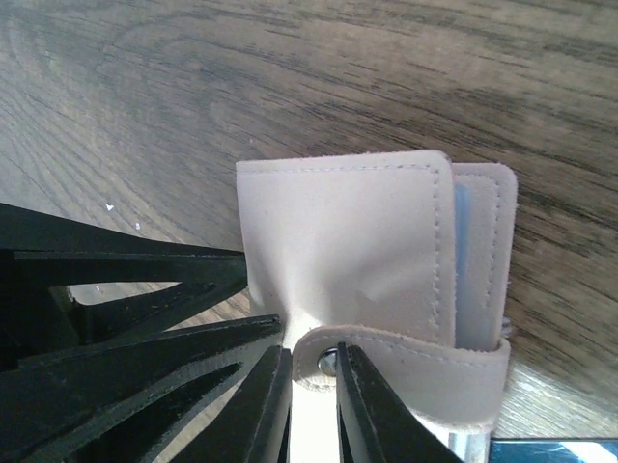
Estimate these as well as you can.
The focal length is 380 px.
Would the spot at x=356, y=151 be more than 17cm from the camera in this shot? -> no
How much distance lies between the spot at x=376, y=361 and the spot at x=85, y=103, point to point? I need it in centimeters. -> 19.7cm
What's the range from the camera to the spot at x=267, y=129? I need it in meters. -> 0.127m
